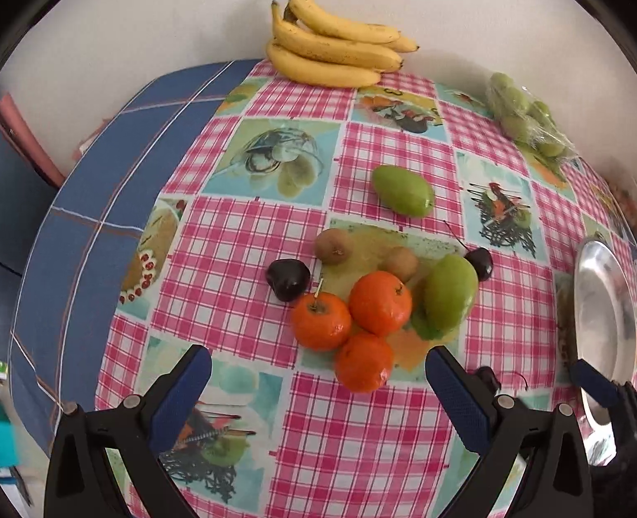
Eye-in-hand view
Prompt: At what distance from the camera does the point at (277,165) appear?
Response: 23.1 cm

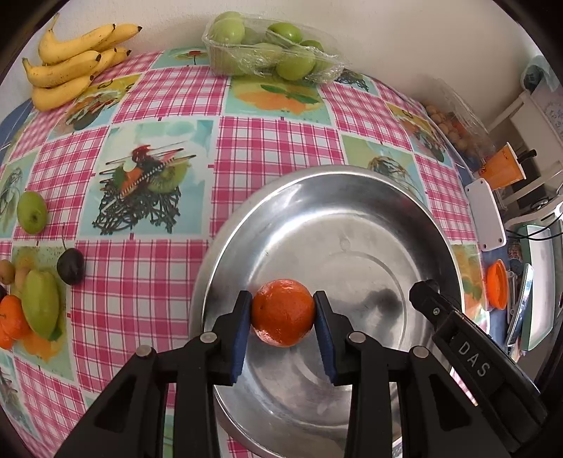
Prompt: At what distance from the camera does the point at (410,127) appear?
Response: 26.5 cm

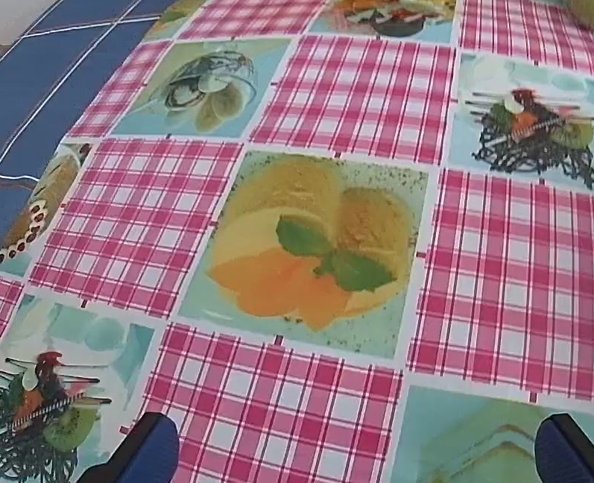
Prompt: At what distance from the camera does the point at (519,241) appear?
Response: 22.4 cm

